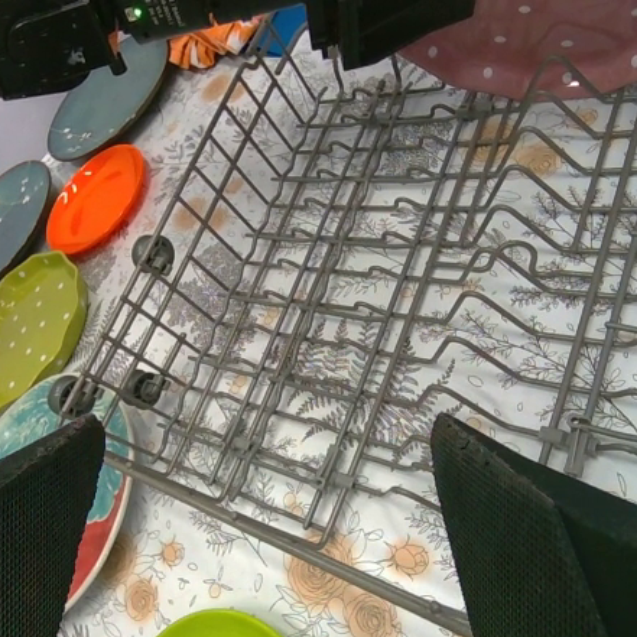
Operator: Suppose the image is mirrored across its horizontal midline. Is the pink dotted plate at column 621, row 42 then left or right of centre?
Robot: Right.
Operator: To slide the pink dotted plate at column 621, row 42 to the horizontal centre of the photo, which way should it move, left or right?
Robot: Left.
